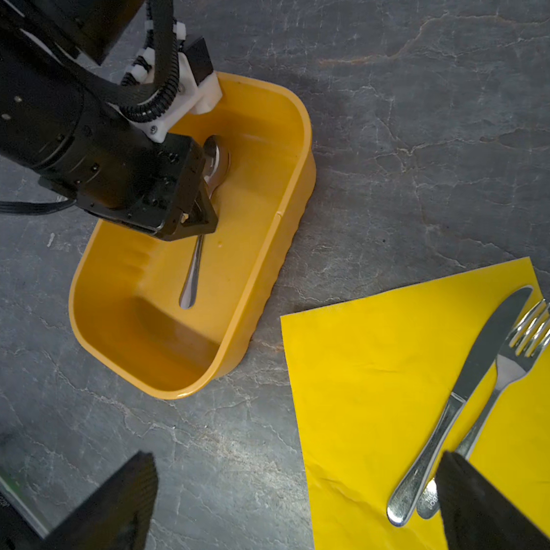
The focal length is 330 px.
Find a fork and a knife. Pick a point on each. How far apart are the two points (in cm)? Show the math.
Fork: at (523, 347), depth ≈ 23.6 cm
Knife: at (500, 323), depth ≈ 24.3 cm
Gap across the image ≈ 1.9 cm
Depth gap = 24.3 − 23.6 = 0.7 cm
Total distance = √(gap across the image² + depth gap²) = √(1.9² + 0.7²) = 2.0 cm
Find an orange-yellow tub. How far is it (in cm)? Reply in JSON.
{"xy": [170, 347], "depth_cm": 32.2}
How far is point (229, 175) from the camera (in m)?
0.338
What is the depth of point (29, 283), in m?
0.403
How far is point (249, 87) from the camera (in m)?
0.268
